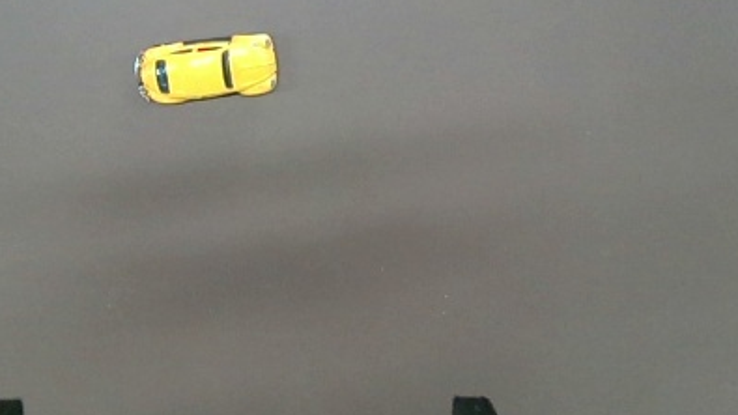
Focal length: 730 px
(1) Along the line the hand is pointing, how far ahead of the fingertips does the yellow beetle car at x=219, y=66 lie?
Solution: Roughly 15.8 inches.
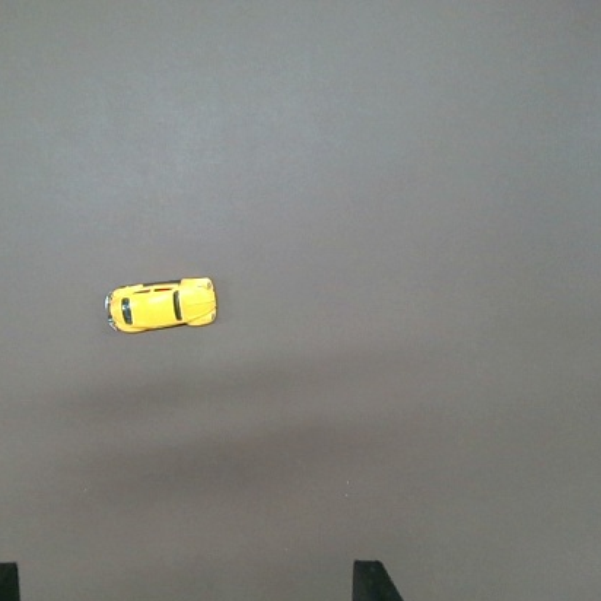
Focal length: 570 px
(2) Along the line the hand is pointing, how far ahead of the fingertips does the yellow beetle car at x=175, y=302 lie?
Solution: Roughly 15.8 inches.
